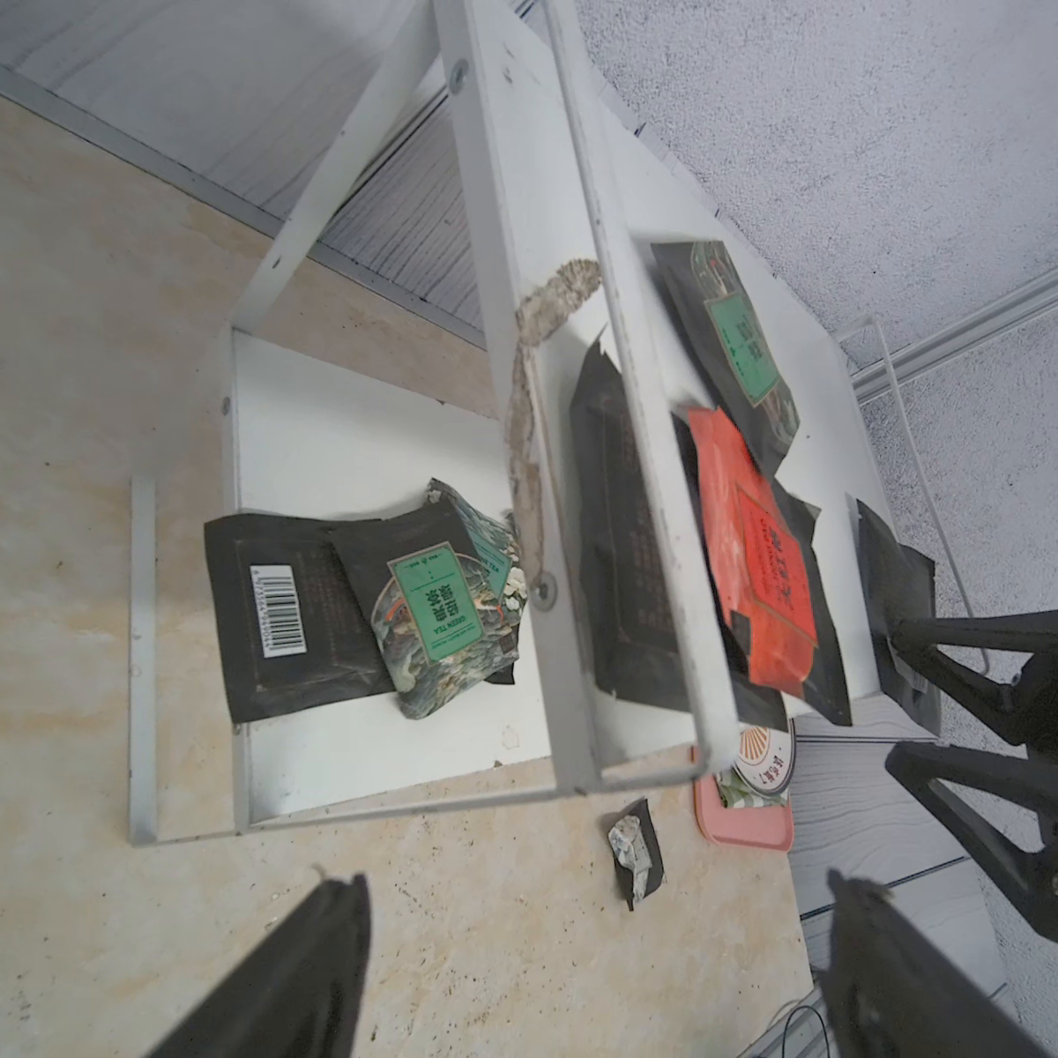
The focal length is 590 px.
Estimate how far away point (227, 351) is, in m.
0.26
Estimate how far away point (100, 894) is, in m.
0.30
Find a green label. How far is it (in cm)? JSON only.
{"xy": [428, 570], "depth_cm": 28.7}
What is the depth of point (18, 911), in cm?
27.6
